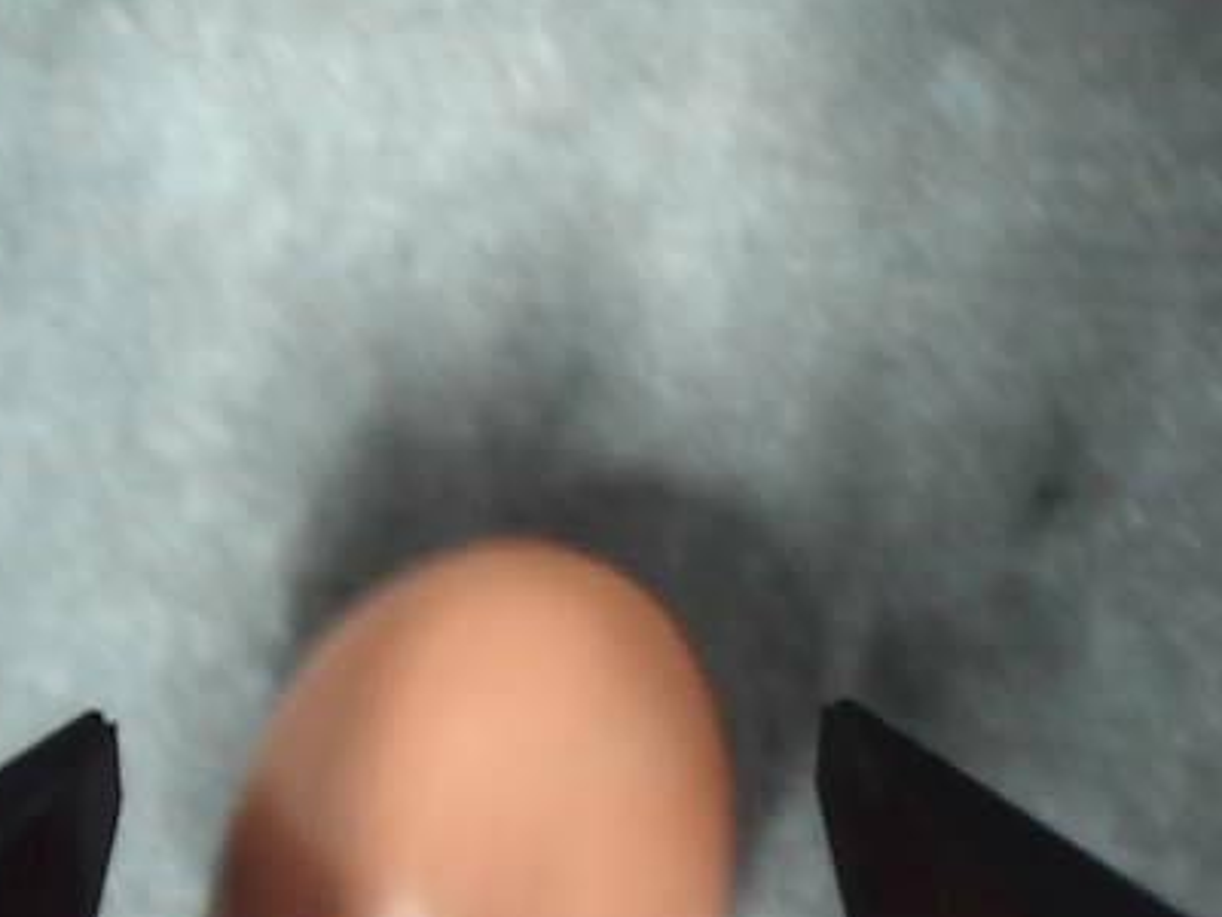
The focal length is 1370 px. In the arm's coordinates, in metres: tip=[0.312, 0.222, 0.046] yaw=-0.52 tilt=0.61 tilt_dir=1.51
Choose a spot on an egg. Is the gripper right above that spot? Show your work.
Egg: pixel (481, 851)
Spot straight below the gripper: (478, 751)
Offset right in the picture ≈ 0.005 m
Offset up in the picture ≈ -0.006 m
Picture right, in the arm's axes = (cos(yaw), sin(yaw)) = (cos(-0.52), sin(-0.52)) = (0.868, -0.497)
Picture up, in the arm's axes = (-sin(yaw), cos(yaw)) = (0.497, 0.868)
Move = offset right × picture right + offset up × picture up = 0.005 × (0.868, -0.497) + (-0.006) × (0.497, 0.868) = (0.001, -0.008) m
New position = tip + move = (0.312, 0.222) + (0.001, -0.008) = (0.313, 0.214) m
Distance to move = √(0.001² + (-0.008)²) = 0.008 m
Lined up (within 0.02 m)? 0.008 < 0.02, so yes
